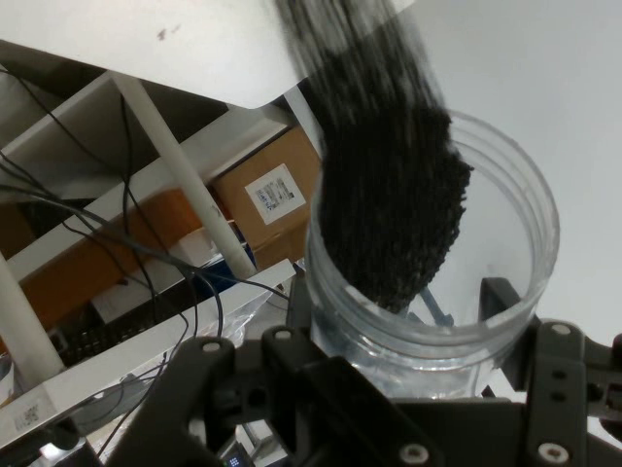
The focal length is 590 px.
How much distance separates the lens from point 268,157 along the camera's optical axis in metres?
1.258

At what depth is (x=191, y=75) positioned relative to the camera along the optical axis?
49.8 centimetres

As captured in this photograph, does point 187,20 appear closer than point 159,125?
Yes

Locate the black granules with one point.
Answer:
(390, 204)

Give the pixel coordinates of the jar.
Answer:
[506,234]

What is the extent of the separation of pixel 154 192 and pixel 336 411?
3.554 ft

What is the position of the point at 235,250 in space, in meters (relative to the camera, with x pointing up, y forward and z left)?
(-0.032, 1.036, 0.134)

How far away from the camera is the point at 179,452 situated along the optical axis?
101 mm

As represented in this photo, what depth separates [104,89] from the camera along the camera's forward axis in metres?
1.167

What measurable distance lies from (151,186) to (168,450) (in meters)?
1.080

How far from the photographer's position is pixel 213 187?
1306mm

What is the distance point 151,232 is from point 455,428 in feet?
3.614

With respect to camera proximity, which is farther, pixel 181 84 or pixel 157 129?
pixel 157 129

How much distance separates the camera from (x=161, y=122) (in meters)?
1.084

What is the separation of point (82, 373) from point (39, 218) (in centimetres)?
120.1

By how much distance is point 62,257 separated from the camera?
3.936 ft

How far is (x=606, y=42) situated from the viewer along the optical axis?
926 millimetres

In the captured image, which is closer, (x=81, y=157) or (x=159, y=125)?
(x=159, y=125)

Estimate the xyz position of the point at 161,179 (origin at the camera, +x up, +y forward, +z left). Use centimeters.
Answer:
(10.2, 112.9, 28.7)
